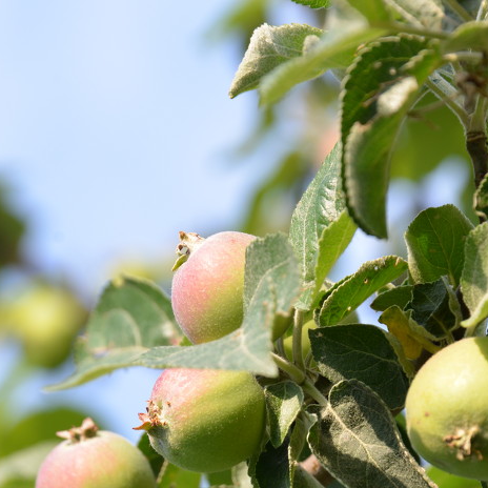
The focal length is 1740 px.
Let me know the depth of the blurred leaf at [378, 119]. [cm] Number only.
42.8

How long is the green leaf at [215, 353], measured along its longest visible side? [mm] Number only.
66

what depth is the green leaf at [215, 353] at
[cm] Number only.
42.0

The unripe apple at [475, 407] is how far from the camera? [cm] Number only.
42.1

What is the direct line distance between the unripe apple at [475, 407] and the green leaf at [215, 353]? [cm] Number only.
6.5

